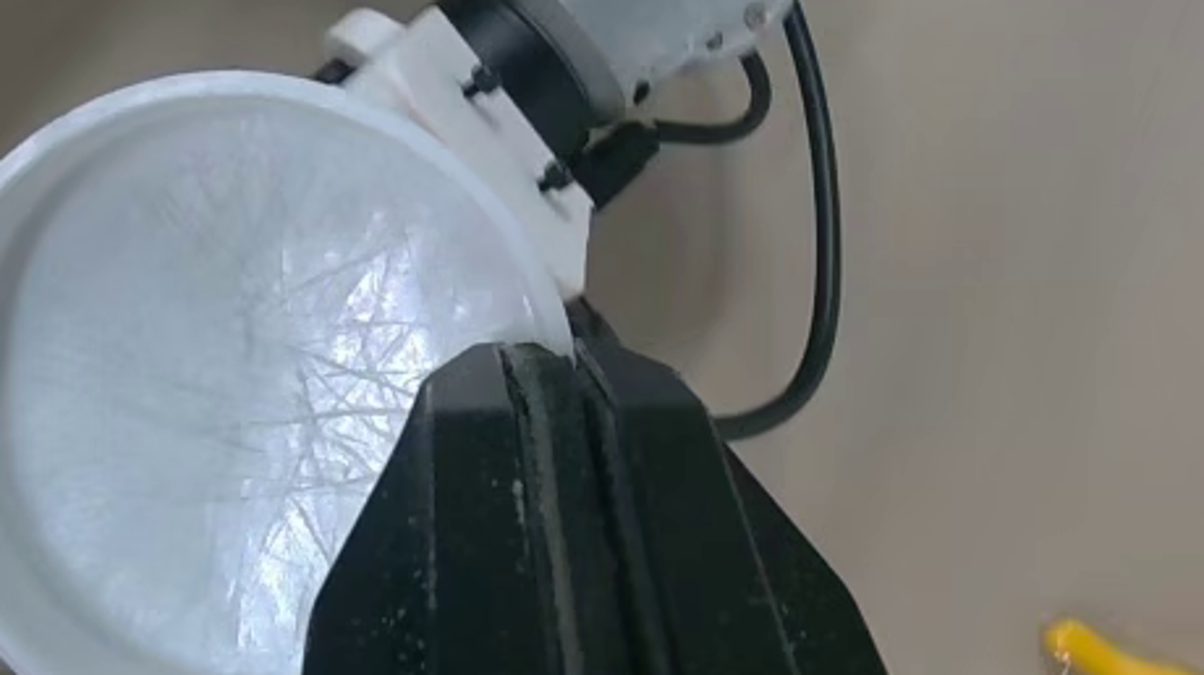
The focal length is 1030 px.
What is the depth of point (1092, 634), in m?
0.366
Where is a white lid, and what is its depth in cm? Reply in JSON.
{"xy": [184, 315], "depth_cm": 10.8}
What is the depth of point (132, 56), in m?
0.261
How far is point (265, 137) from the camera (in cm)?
10.4
